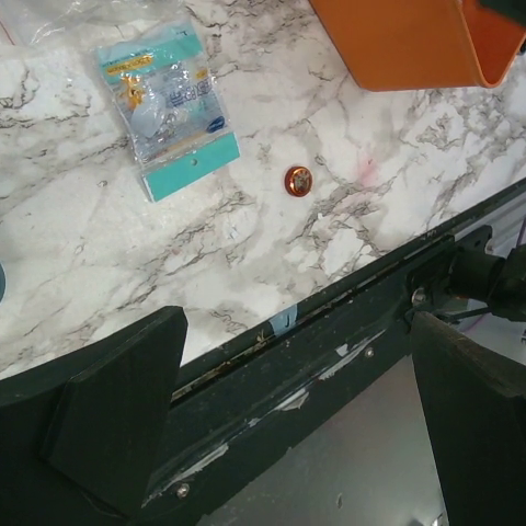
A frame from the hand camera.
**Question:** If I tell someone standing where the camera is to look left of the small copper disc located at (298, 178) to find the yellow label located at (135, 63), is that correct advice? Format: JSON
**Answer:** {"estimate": "yes"}

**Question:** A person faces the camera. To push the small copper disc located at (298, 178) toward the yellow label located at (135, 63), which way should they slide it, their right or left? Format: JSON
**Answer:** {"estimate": "right"}

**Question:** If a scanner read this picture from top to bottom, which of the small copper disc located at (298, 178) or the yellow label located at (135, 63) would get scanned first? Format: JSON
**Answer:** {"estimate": "the yellow label"}

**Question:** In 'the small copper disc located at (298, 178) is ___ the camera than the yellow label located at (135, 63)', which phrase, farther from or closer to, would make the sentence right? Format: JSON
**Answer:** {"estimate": "farther from"}

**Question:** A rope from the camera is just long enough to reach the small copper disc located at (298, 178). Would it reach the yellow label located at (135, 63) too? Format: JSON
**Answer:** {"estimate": "yes"}

